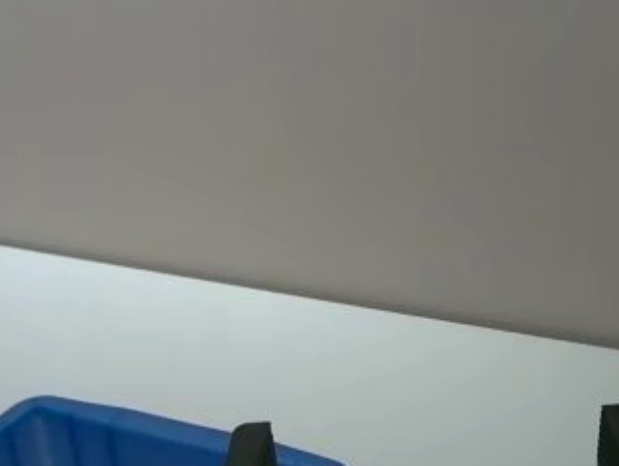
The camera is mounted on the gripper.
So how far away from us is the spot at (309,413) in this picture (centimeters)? 50.5 centimeters
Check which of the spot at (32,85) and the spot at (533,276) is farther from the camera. the spot at (32,85)
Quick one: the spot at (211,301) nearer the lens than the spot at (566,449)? no
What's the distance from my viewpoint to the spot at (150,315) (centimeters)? 63.6 centimeters
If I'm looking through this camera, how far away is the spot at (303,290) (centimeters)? 66.6 centimeters
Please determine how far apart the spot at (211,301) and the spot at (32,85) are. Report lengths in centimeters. 24.5 centimeters
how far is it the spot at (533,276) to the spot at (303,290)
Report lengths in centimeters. 19.7 centimeters
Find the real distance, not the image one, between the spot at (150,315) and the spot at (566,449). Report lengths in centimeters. 34.1 centimeters
